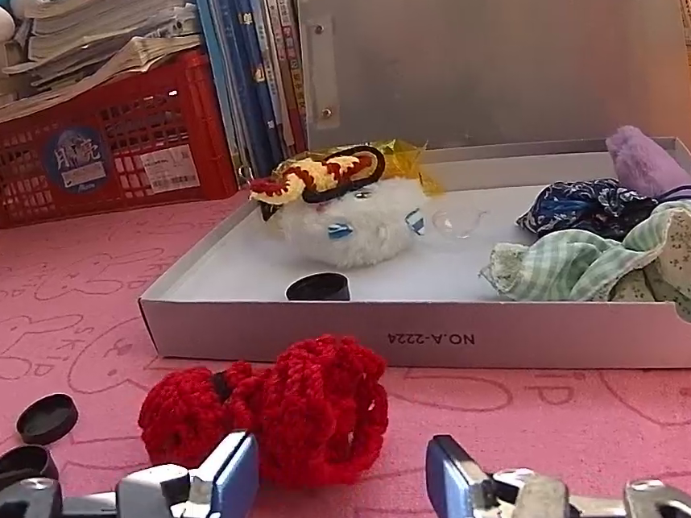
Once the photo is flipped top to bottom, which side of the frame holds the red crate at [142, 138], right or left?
Left.

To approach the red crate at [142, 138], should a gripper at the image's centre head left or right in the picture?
Left.

